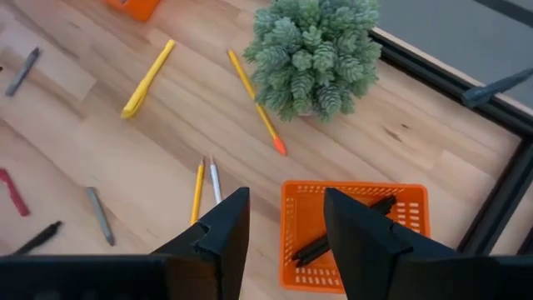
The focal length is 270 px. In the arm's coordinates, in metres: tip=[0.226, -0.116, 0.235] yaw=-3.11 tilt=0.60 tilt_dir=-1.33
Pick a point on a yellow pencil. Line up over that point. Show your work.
Yellow pencil: at (278, 142)
Going straight down, the gripper lands at: (299, 209)
Offset right in the image ≈ -0.025 m
Offset up in the image ≈ 0.086 m
Image right, in the arm's axes = (cos(yaw), sin(yaw)) = (cos(-3.11), sin(-3.11)) = (-1.000, -0.032)
Image up, in the arm's axes = (-sin(yaw), cos(yaw)) = (0.032, -1.000)
Move = offset right × image right + offset up × image up = -0.025 × (-1.000, -0.032) + 0.086 × (0.032, -1.000) = (0.028, -0.085) m
New position = tip + move = (0.226, -0.116) + (0.028, -0.085) = (0.254, -0.201) m
Distance to move = √(0.028² + (-0.085)²) = 0.089 m
Lined up to begin with (within 0.02 m)? 0.089 ≥ 0.02, so no
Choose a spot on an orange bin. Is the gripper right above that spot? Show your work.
Orange bin: at (315, 277)
Going straight down, the gripper lands at: (299, 209)
Offset right in the image ≈ 0.015 m
Offset up in the image ≈ -0.075 m
Image right, in the arm's axes = (cos(yaw), sin(yaw)) = (cos(-3.11), sin(-3.11)) = (-1.000, -0.032)
Image up, in the arm's axes = (-sin(yaw), cos(yaw)) = (0.032, -1.000)
Move = offset right × image right + offset up × image up = 0.015 × (-1.000, -0.032) + (-0.075) × (0.032, -1.000) = (-0.017, 0.075) m
New position = tip + move = (0.226, -0.116) + (-0.017, 0.075) = (0.209, -0.041) m
Distance to move = √((-0.017)² + 0.075²) = 0.077 m
Lined up (within 0.02 m)? 0.077 ≥ 0.02, so no
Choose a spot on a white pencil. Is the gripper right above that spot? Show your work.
White pencil: at (213, 165)
Going straight down, the gripper lands at: (299, 209)
Offset right in the image ≈ -0.114 m
Offset up in the image ≈ 0.059 m
Image right, in the arm's axes = (cos(yaw), sin(yaw)) = (cos(-3.11), sin(-3.11)) = (-1.000, -0.032)
Image up, in the arm's axes = (-sin(yaw), cos(yaw)) = (0.032, -1.000)
Move = offset right × image right + offset up × image up = -0.114 × (-1.000, -0.032) + 0.059 × (0.032, -1.000) = (0.116, -0.055) m
New position = tip + move = (0.226, -0.116) + (0.116, -0.055) = (0.342, -0.171) m
Distance to move = √(0.116² + (-0.055)²) = 0.128 m
Lined up (within 0.02 m)? 0.128 ≥ 0.02, so no
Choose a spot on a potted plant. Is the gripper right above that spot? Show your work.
Potted plant: at (313, 51)
Going straight down, the gripper lands at: (299, 209)
Offset right in the image ≈ 0.019 m
Offset up in the image ≈ 0.143 m
Image right, in the arm's axes = (cos(yaw), sin(yaw)) = (cos(-3.11), sin(-3.11)) = (-1.000, -0.032)
Image up, in the arm's axes = (-sin(yaw), cos(yaw)) = (0.032, -1.000)
Move = offset right × image right + offset up × image up = 0.019 × (-1.000, -0.032) + 0.143 × (0.032, -1.000) = (-0.014, -0.144) m
New position = tip + move = (0.226, -0.116) + (-0.014, -0.144) = (0.212, -0.260) m
Distance to move = √((-0.014)² + (-0.144)²) = 0.145 m
Lined up (within 0.02 m)? 0.145 ≥ 0.02, so no
